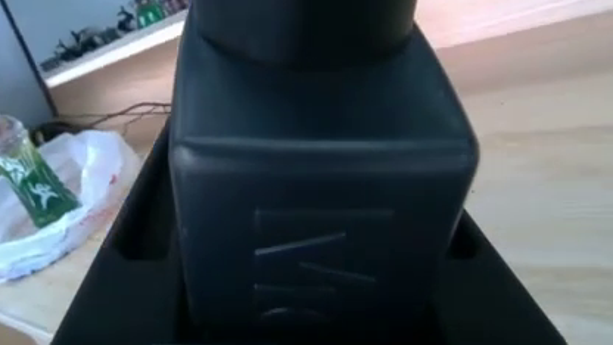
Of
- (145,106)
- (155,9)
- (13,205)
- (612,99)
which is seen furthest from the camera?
(155,9)

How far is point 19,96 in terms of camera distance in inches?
39.85

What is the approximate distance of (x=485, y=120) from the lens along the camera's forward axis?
1.507 ft

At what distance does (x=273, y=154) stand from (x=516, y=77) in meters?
0.49

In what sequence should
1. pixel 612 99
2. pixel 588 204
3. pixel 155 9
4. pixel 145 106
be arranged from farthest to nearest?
pixel 155 9
pixel 145 106
pixel 612 99
pixel 588 204

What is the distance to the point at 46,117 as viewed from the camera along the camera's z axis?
3.320 feet

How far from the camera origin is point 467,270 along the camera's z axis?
0.09m

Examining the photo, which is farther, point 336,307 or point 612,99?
point 612,99

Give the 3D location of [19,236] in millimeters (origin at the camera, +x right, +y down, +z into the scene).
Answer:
(-478, 109, 761)

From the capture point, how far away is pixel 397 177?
5.8cm

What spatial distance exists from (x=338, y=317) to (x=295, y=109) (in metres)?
0.03

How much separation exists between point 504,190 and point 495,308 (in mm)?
315

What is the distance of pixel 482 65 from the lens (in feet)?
1.80

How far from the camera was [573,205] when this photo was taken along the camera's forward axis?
0.33m

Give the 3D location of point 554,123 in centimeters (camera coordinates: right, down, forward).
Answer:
(19.7, -4.1, 41.1)

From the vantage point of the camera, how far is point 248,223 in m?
0.06

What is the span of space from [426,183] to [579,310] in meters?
0.26

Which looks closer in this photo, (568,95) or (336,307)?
(336,307)

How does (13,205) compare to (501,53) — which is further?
(13,205)

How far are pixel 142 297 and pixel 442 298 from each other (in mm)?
47

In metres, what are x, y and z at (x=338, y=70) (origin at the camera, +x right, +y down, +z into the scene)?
(0.004, -0.014, 0.066)

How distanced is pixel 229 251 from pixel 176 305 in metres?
0.02

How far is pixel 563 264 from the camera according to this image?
0.993ft
